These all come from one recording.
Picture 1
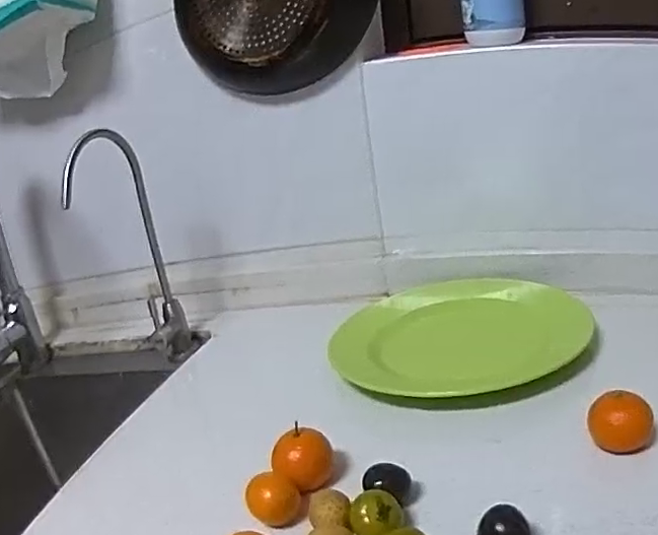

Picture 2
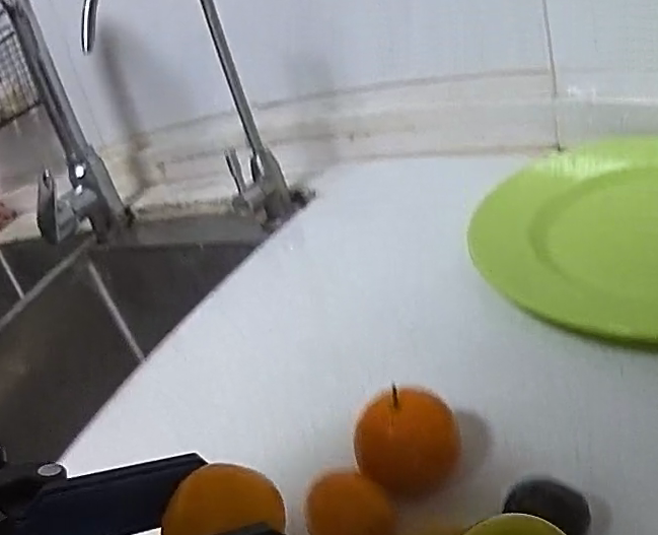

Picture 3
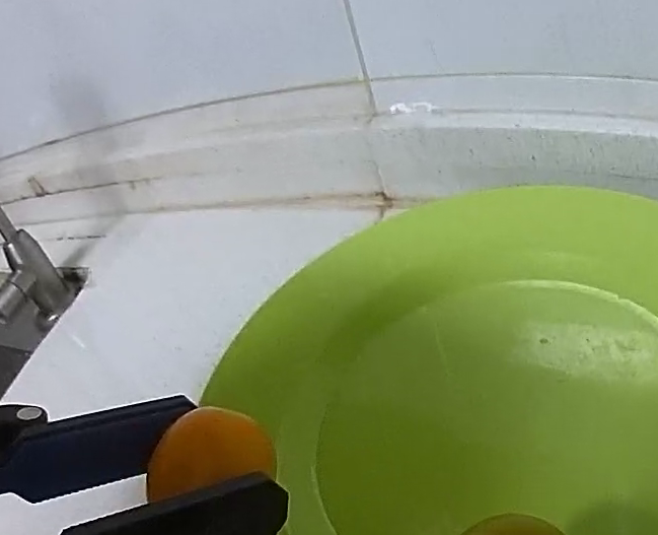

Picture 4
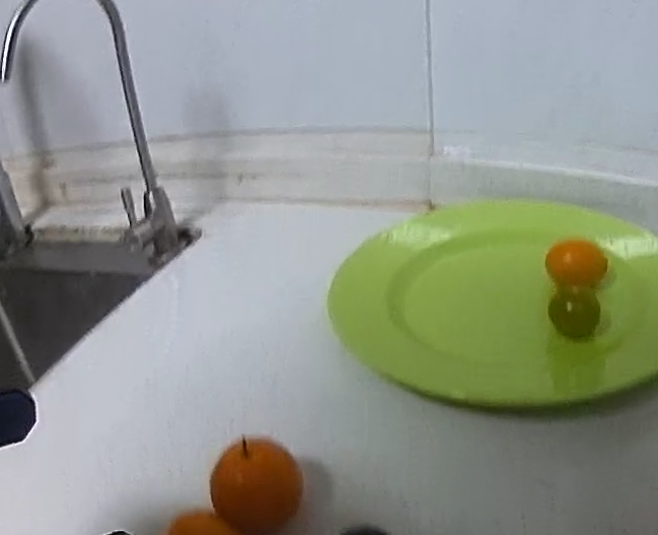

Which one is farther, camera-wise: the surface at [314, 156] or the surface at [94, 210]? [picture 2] surface at [94, 210]
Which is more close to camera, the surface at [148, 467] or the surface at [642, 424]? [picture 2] surface at [148, 467]
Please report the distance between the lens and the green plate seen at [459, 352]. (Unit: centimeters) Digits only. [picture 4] 32.0
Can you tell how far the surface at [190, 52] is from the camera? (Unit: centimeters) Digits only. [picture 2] 61.6
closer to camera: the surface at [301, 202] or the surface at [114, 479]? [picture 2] surface at [114, 479]
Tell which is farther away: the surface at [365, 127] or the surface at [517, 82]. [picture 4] surface at [365, 127]
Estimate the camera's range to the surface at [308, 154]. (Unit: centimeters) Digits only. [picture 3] 32.0
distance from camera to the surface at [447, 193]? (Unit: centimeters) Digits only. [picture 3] 29.3
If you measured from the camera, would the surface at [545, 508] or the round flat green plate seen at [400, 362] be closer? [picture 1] surface at [545, 508]
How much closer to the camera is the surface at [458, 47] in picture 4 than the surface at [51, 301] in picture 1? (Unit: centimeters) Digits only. 41.8
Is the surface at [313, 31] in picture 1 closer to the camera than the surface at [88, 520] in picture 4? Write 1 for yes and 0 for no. 0
